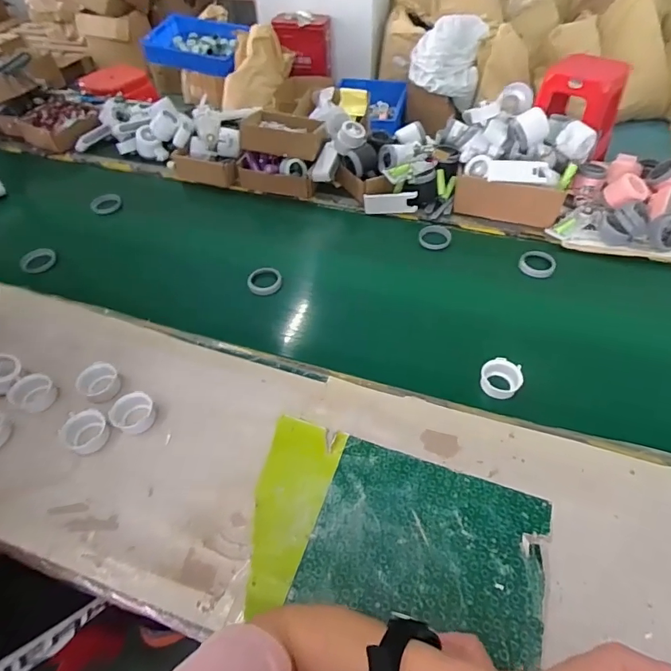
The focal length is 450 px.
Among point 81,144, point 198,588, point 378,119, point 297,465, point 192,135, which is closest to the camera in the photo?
point 198,588

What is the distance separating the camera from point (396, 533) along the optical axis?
504 millimetres

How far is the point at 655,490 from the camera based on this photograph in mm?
524

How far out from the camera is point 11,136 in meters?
1.18

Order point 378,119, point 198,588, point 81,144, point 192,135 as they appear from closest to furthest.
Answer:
point 198,588 < point 192,135 < point 81,144 < point 378,119

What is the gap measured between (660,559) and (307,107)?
1.90m

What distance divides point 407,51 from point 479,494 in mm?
2612

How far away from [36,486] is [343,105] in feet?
5.66

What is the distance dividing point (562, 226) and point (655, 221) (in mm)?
142

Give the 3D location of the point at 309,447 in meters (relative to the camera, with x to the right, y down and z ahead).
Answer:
(-0.033, 0.142, 0.567)

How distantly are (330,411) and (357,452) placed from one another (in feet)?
0.23

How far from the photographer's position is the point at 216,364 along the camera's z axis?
65.9cm

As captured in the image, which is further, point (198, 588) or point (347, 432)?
point (347, 432)

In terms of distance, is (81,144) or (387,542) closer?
(387,542)

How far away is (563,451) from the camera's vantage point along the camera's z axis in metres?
0.56

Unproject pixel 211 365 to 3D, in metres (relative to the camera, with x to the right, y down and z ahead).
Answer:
(-0.183, 0.044, 0.657)

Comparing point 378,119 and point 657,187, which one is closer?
point 657,187

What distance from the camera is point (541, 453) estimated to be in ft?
1.83

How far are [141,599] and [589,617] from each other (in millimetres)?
456

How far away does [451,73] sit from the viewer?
2253mm

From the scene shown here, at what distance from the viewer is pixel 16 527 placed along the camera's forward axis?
534mm

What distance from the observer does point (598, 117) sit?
1.97 m

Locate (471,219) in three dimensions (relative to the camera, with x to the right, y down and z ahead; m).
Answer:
(0.266, -0.226, 0.873)
